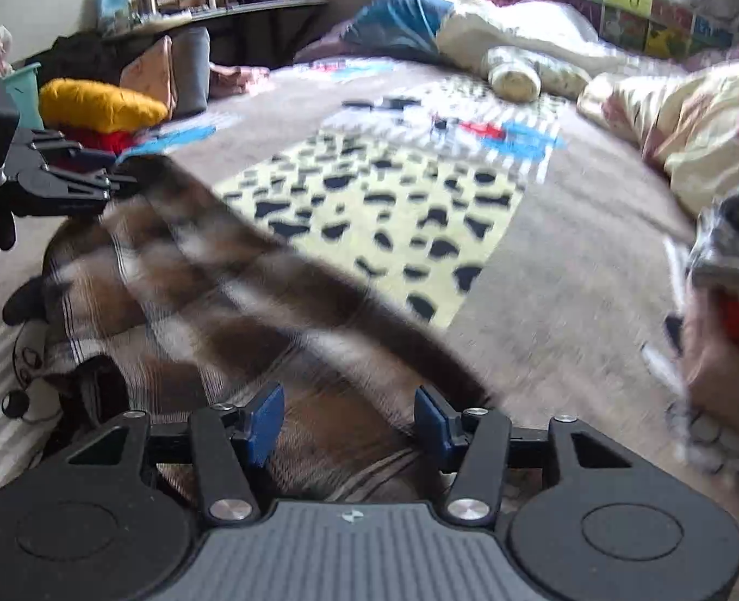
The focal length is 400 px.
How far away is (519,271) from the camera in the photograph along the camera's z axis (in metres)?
0.31

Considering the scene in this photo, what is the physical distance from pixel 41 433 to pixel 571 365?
0.35m

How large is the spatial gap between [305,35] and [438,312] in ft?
6.26

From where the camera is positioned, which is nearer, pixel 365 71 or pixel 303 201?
pixel 303 201

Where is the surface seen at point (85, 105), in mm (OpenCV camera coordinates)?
(-409, -285, 432)

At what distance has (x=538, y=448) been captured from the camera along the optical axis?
82 millimetres

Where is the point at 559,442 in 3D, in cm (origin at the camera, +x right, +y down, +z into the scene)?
(4.0, 2.9, 7.5)

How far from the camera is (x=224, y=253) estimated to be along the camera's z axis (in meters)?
0.28

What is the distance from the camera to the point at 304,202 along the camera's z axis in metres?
0.38

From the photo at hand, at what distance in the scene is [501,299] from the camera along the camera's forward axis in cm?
28.4

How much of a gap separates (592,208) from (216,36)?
200.8 centimetres

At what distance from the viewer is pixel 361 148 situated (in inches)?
19.19

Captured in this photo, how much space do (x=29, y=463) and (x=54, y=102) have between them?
1.760 ft

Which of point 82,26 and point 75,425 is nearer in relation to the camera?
point 75,425

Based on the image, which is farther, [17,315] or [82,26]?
[82,26]

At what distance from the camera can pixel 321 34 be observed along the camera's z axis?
1.60 m

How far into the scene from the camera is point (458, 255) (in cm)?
32.1

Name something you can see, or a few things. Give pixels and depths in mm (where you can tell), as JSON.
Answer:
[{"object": "brown plaid garment", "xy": [202, 304], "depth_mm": 241}, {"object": "cream quilt", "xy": [691, 118]}, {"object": "cartoon-print bed blanket", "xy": [545, 255], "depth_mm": 323}]
